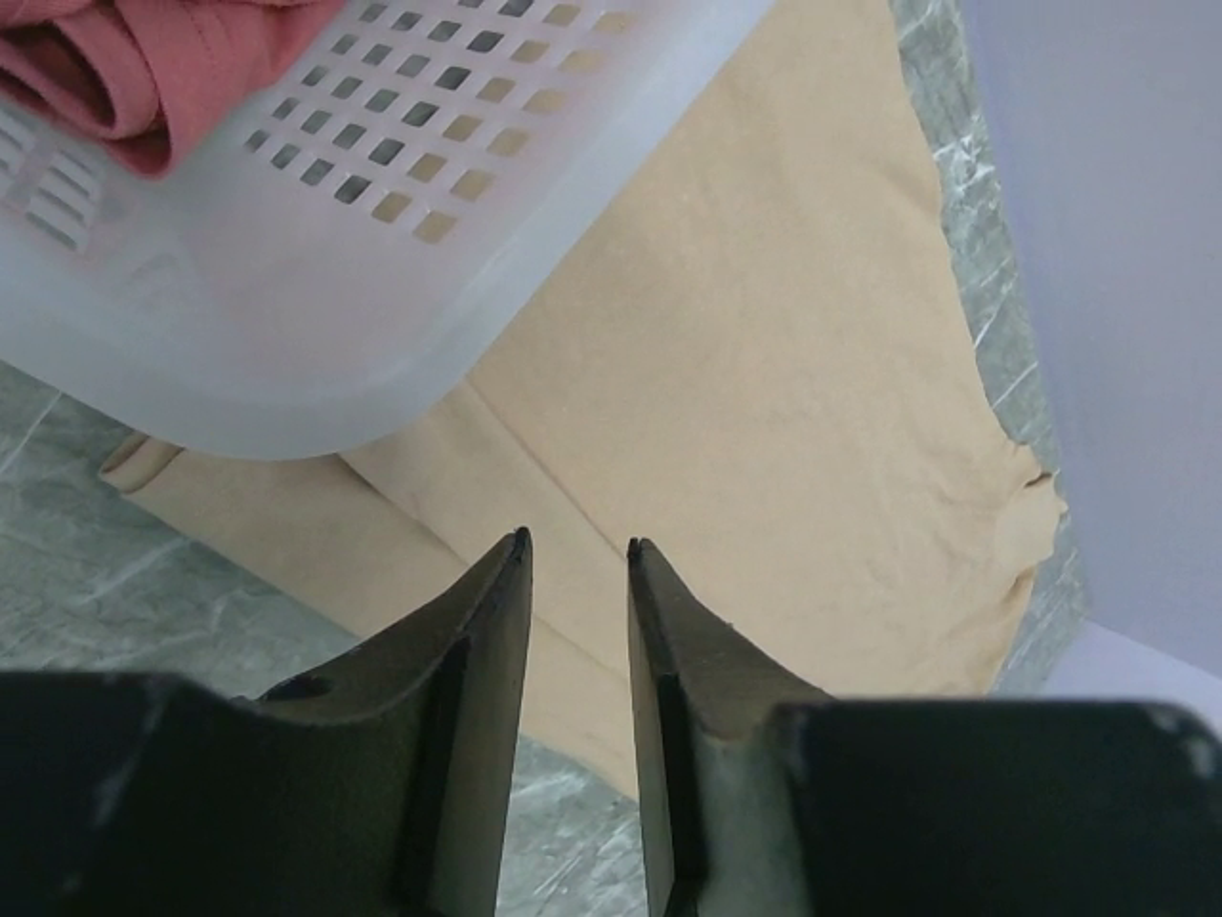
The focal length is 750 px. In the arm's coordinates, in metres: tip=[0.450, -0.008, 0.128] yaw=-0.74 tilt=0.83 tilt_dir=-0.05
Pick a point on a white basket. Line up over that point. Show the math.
White basket: pixel (277, 300)
Going straight down, the gripper lands at: (357, 411)
Offset right in the picture ≈ -0.041 m
Offset up in the picture ≈ 0.049 m
Picture right, in the arm's axes = (cos(yaw), sin(yaw)) = (cos(-0.74), sin(-0.74)) = (0.738, -0.674)
Picture up, in the arm's axes = (-sin(yaw), cos(yaw)) = (0.674, 0.738)
Move = offset right × picture right + offset up × picture up = -0.041 × (0.738, -0.674) + 0.049 × (0.674, 0.738) = (0.003, 0.064) m
Goal = tip + move = (0.450, -0.008) + (0.003, 0.064) = (0.453, 0.056) m
Length of the move = √(0.003² + 0.064²) = 0.064 m
Lined up already (within 0.02 m)? 0.064 ≥ 0.02, so no
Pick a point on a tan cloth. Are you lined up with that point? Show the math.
Tan cloth: pixel (736, 383)
Going straight down, the gripper lands at: (357, 411)
Offset right in the picture ≈ 0.168 m
Offset up in the picture ≈ -0.021 m (measured in the arm's xy plane; from this camera angle, the point appears above the landing spot)
Picture right, in the arm's axes = (cos(yaw), sin(yaw)) = (cos(-0.74), sin(-0.74)) = (0.738, -0.674)
Picture up, in the arm's axes = (-sin(yaw), cos(yaw)) = (0.674, 0.738)
Move = offset right × picture right + offset up × picture up = 0.168 × (0.738, -0.674) + (-0.021) × (0.674, 0.738) = (0.110, -0.129) m
Goal = tip + move = (0.450, -0.008) + (0.110, -0.129) = (0.560, -0.137) m
Length of the move = √(0.110² + (-0.129)²) = 0.170 m
Lined up (within 0.02 m)? 0.170 ≥ 0.02, so no
